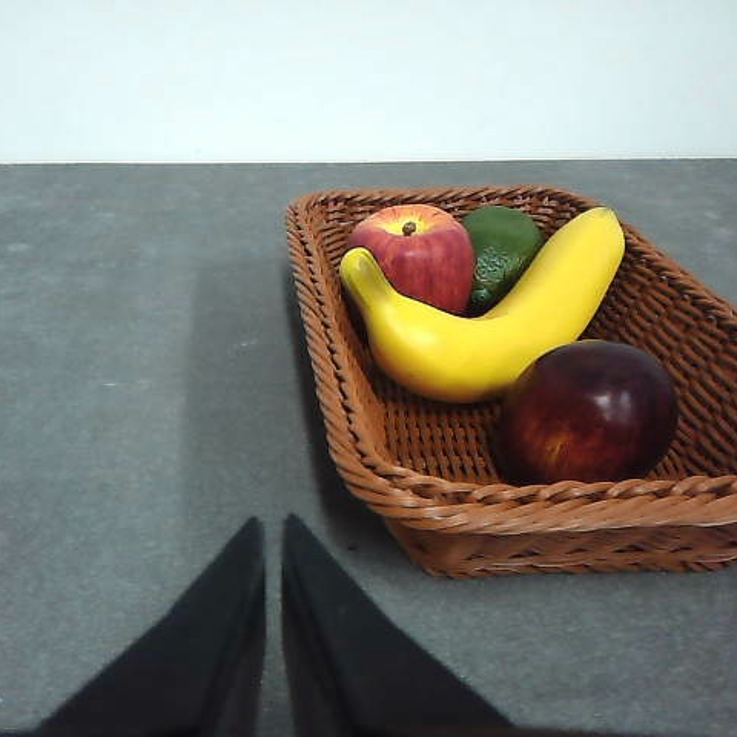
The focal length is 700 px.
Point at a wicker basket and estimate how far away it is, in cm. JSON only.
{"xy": [495, 504], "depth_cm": 21.1}
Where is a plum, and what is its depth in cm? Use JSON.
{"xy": [587, 413], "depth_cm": 25.5}
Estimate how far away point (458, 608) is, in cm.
25.1
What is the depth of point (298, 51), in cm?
64.3
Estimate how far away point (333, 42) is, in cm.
64.1
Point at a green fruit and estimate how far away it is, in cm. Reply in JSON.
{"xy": [504, 246], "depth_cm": 38.5}
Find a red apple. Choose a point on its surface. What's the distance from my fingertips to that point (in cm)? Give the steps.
Where the fingertips would meet: pixel (279, 536), depth ≈ 12.3 cm
Red apple: pixel (416, 252), depth ≈ 34.2 cm
Ahead = object depth - fingertip depth = 34.2 - 12.3 = 21.9 cm
Right of the fingertips ≈ 6.9 cm
Down from the fingertips ≈ -8.7 cm
Straight-line distance = √(ahead² + right² + down²) = √(21.9² + 6.9² + (-8.7)²) = 24.6 cm
